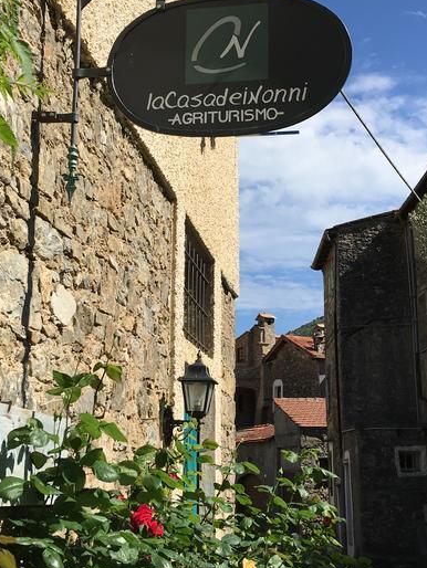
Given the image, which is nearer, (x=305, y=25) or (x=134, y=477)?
(x=134, y=477)

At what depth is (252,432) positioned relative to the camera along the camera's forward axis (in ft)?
103

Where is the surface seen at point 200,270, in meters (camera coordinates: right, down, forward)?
(-0.12, -0.13, 7.96)

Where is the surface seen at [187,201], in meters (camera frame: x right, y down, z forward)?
(-0.21, -0.66, 6.87)

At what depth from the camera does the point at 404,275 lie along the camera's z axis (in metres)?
20.2

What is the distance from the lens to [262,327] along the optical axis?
42317 mm

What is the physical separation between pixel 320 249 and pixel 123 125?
709 inches

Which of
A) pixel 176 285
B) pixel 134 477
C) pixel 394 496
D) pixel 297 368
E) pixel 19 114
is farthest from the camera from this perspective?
pixel 297 368

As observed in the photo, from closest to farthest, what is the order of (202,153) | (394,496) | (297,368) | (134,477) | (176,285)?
(134,477) < (176,285) < (202,153) < (394,496) < (297,368)

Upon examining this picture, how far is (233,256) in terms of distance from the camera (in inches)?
384

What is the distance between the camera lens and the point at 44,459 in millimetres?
2645

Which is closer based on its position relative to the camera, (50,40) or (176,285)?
(50,40)

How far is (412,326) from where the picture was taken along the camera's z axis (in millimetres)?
19757

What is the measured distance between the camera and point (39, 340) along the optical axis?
11.8 feet

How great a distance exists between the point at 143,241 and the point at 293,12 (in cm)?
227

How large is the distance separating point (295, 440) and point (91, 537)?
80.4 ft

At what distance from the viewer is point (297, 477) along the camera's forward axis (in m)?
3.64

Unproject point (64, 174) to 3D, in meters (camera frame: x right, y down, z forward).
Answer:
(-0.66, -0.49, 3.83)

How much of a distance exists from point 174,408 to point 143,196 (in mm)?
1662

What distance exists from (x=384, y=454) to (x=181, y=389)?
38.9 feet

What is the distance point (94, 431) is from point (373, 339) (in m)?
18.1

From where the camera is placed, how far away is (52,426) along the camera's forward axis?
3.63 metres

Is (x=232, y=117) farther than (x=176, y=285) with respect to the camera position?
No
